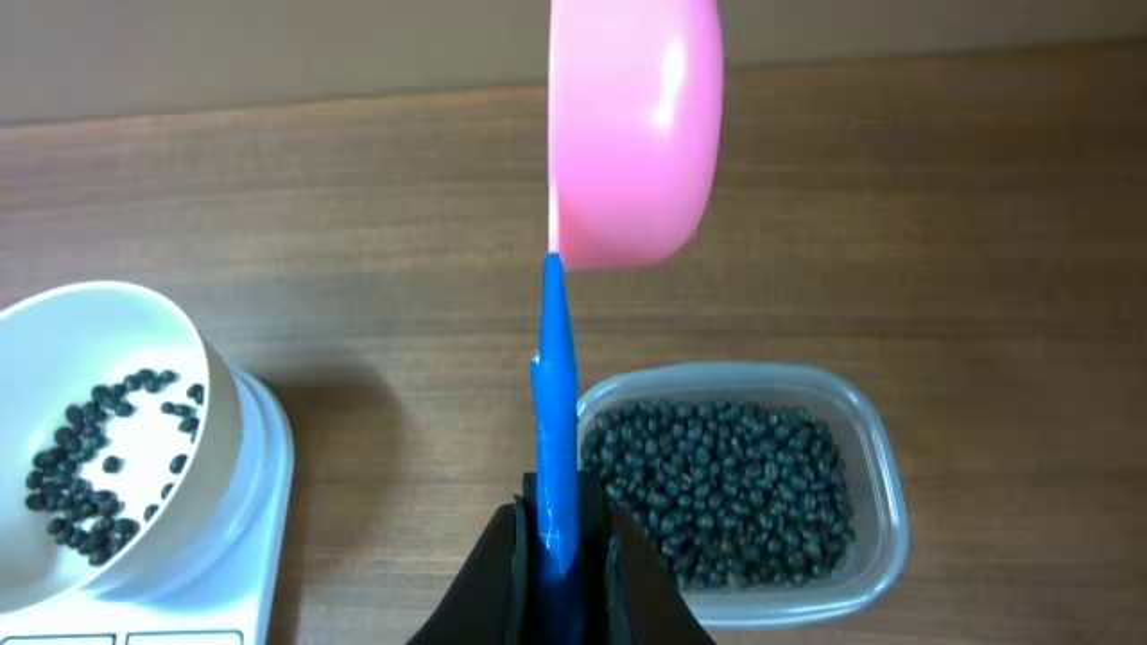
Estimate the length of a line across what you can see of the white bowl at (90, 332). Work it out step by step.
Actual size ≈ 15.4 cm
Opposite edges: (120, 283), (120, 581)
Size in the image = 581 - 283 = 298 px
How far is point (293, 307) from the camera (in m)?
0.422
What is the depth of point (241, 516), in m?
0.326
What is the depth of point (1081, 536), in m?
0.319
